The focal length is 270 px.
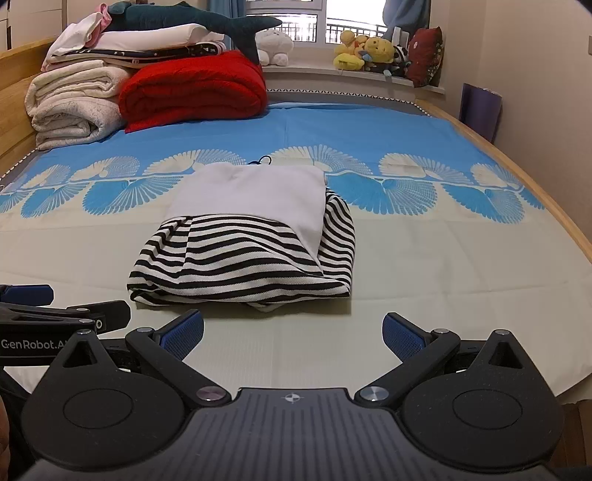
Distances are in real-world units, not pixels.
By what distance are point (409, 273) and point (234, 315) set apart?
24.8 cm

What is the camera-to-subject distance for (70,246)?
0.41 metres

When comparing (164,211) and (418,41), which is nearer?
(164,211)

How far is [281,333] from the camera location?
30.2 centimetres

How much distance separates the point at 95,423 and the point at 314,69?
1504 millimetres

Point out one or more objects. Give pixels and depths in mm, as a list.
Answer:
- folded red quilt (192, 91): 808 mm
- dark red cushion (424, 56): 1075 mm

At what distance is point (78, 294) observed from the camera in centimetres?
32.6

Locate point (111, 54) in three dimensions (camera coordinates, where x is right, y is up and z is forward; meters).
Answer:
(-0.727, 0.774, 0.717)

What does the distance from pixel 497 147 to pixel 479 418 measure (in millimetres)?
1534

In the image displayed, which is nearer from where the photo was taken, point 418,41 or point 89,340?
point 89,340

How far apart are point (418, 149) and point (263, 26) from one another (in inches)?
28.88

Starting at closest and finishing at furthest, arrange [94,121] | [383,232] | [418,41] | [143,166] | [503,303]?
[503,303], [383,232], [143,166], [94,121], [418,41]

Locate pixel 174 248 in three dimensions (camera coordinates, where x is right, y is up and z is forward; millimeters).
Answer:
(-147, 0, 322)

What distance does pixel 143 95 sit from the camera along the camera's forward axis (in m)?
0.79

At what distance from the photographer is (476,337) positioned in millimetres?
288

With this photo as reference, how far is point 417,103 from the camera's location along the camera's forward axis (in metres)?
1.23

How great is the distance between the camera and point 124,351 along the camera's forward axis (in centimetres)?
7.5

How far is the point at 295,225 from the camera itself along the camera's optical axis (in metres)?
0.36
